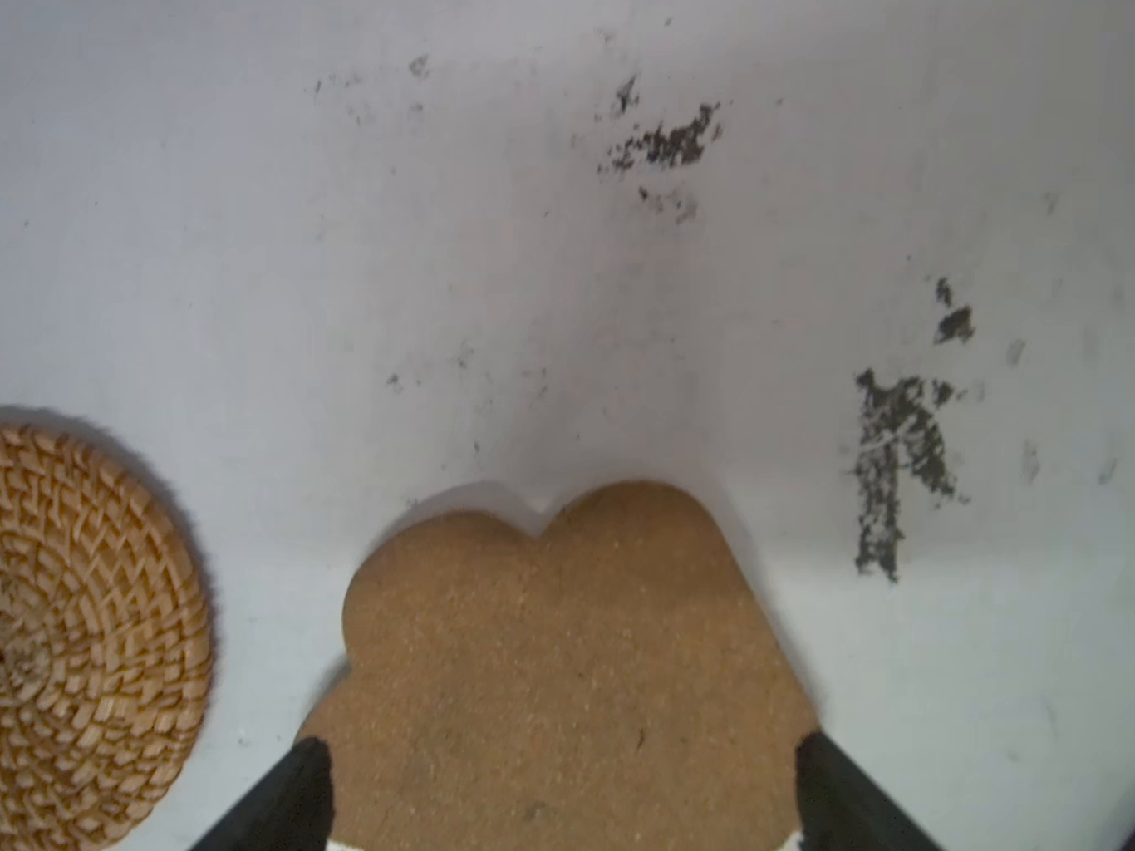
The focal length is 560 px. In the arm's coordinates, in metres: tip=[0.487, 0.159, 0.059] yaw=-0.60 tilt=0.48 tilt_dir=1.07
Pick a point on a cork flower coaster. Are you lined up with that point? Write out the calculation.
Cork flower coaster: at (547, 661)
Where the gripper would land: (573, 675)
Error right in the picture ~ -0.006 m
Error up in the picture ~ 0.003 m
Picture right, in the arm's axes = (cos(yaw), sin(yaw)) = (cos(-0.60), sin(-0.60)) = (0.825, -0.565)
Picture up, in the arm's axes = (-sin(yaw), cos(yaw)) = (0.565, 0.825)
Move = error right * picture right + error up * picture up = -0.006 * (0.825, -0.565) + 0.003 * (0.565, 0.825) = (-0.003, 0.006) m
New position = tip + move = (0.487, 0.159) + (-0.003, 0.006) = (0.484, 0.165) m
Length of the move = sqrt((-0.003)**2 + 0.006**2) = 0.007 m
Lined up (within 0.02 m)? 0.007 < 0.02, so yes
